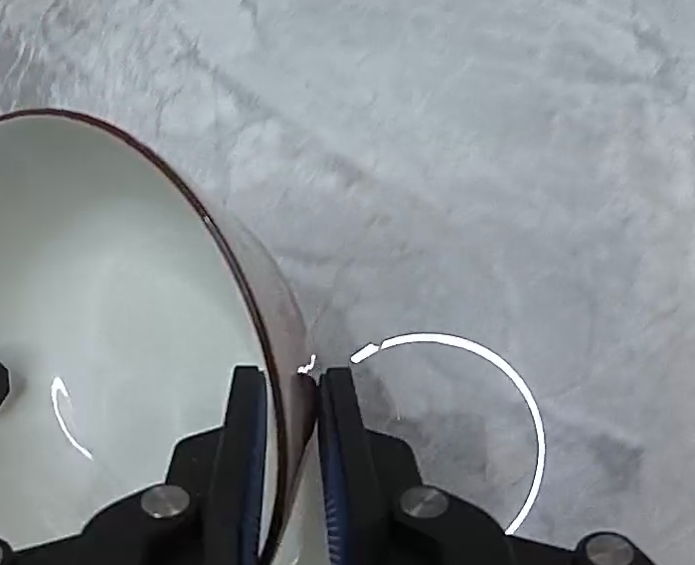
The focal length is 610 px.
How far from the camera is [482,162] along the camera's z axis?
11.42 inches

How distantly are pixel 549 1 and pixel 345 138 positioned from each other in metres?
0.146

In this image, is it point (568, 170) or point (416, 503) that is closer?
point (416, 503)

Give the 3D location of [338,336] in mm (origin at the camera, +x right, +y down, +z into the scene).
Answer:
(-4, 25, 277)

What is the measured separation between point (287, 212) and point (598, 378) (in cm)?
16.8

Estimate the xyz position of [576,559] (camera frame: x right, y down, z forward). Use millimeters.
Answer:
(30, 36, 69)

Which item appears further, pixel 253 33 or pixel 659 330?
pixel 253 33

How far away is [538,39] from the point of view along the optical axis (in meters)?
0.303

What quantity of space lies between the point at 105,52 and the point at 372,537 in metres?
0.359

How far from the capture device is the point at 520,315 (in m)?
0.269

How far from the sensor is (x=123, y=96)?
1.093 ft

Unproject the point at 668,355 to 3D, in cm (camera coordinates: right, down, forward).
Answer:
(14.9, 3.6, 25.4)

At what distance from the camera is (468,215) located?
11.20 inches

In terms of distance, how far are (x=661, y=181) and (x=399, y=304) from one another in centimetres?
14.6

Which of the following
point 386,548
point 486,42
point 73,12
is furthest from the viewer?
point 73,12

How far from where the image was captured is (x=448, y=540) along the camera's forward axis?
0.239 feet

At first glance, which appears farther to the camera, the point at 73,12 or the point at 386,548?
the point at 73,12

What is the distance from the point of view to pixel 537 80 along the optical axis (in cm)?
29.7

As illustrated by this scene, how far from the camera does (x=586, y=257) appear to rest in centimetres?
27.1

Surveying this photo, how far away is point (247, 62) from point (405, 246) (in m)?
0.141

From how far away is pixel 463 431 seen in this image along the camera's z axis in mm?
260

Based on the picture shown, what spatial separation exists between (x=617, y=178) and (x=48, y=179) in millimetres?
252

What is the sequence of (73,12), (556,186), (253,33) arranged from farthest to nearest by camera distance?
1. (73,12)
2. (253,33)
3. (556,186)
